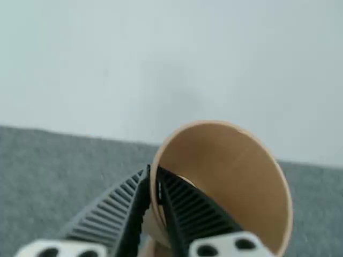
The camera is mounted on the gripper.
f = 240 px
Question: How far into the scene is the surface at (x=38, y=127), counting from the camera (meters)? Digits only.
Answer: 0.358

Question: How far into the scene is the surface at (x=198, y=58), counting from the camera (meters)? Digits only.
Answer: 0.407

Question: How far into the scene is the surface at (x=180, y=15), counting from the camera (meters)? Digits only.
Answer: 0.344

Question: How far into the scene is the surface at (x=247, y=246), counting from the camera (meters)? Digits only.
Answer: 0.074

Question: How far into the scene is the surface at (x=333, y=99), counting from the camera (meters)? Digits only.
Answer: 0.463

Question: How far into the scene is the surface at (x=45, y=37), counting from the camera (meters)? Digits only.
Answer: 0.368

